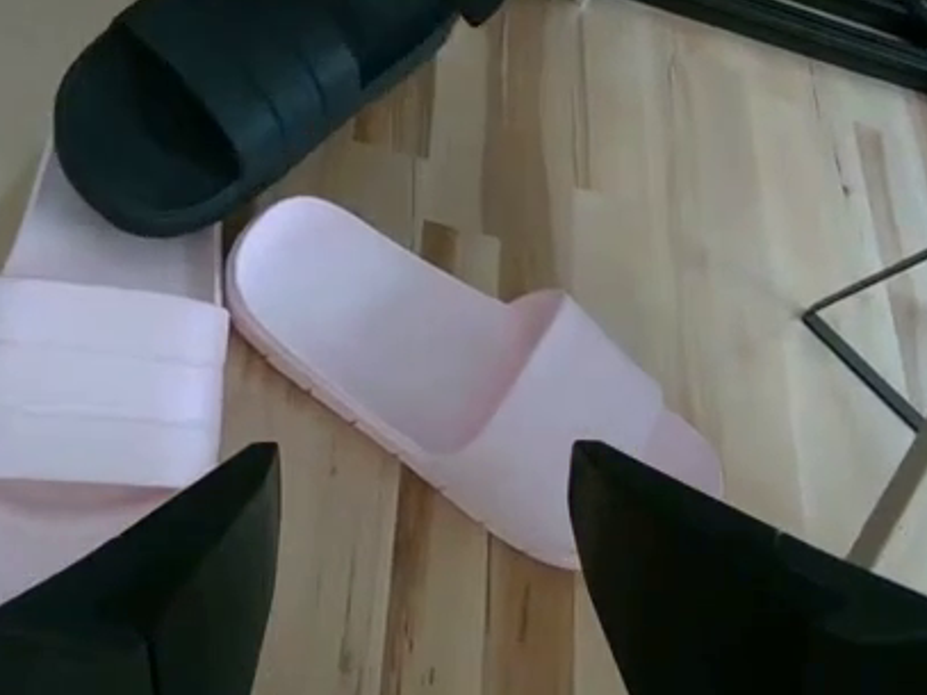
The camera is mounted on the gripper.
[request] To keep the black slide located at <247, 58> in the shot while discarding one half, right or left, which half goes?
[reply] right
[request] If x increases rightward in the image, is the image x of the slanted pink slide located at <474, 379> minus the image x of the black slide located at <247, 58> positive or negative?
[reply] positive
